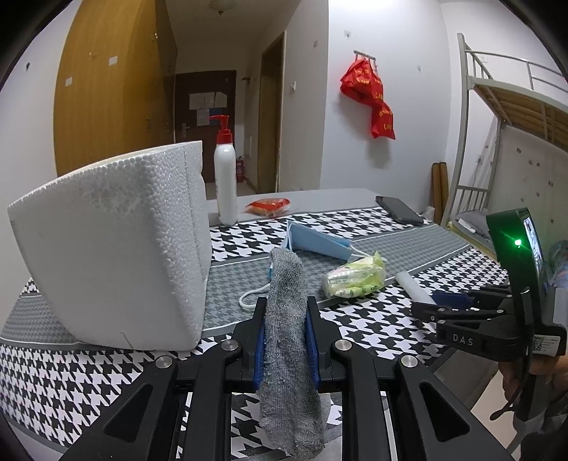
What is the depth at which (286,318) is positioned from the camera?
102 millimetres

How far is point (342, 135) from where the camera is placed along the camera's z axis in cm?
130.8

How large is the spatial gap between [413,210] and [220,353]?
2.335 meters

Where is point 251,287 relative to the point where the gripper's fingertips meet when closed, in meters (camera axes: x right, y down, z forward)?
(-0.040, 0.013, 0.119)

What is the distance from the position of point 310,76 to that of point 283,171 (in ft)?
3.189

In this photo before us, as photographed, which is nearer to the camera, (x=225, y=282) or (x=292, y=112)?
(x=225, y=282)

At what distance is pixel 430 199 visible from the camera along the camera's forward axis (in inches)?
77.99

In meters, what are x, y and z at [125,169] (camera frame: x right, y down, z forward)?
(-0.083, -0.040, 0.086)

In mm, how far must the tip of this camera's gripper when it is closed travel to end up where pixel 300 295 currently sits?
22

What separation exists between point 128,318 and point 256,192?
305.1cm

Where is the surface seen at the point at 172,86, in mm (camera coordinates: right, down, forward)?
(-1767, -2513, 2380)

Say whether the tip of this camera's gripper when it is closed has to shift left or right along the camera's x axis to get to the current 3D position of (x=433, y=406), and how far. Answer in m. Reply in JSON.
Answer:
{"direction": "right", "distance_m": 0.049}

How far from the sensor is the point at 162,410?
43 millimetres

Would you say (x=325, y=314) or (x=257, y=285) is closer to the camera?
(x=325, y=314)

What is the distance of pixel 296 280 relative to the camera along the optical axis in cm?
11.5

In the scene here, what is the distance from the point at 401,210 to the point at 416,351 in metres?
0.392

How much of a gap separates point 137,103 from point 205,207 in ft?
5.300

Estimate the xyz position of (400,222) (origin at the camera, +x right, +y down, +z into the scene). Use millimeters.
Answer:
(256, -54, 439)

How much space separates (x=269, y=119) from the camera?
2414 mm

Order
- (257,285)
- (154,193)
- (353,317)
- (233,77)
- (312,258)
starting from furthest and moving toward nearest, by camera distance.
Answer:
(233,77) → (312,258) → (257,285) → (353,317) → (154,193)

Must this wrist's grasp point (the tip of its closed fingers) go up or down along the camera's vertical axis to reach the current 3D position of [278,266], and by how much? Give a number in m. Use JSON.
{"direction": "up", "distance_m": 0.024}

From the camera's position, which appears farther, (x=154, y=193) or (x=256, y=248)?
(x=256, y=248)

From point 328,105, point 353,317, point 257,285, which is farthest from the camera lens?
point 328,105

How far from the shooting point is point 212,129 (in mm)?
3178

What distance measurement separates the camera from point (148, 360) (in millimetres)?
150

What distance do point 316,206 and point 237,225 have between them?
7.73 inches

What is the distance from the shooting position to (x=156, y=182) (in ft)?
0.328
